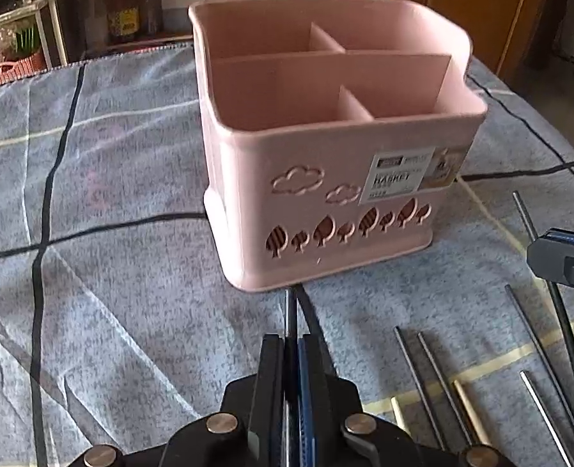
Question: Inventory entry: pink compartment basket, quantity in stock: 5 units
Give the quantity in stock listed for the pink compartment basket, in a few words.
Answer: 5 units

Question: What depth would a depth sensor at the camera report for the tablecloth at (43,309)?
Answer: The depth is 20.4 cm.

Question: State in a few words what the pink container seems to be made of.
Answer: Molded plastic

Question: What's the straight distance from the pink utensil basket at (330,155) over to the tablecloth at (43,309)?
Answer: Estimated: 18.9 cm.

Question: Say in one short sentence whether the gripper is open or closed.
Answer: The gripper is closed.

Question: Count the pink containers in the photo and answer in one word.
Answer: One

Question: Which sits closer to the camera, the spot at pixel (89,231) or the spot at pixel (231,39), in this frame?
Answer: The spot at pixel (231,39), it seems.

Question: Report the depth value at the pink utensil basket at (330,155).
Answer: Approximately 17.2 cm.

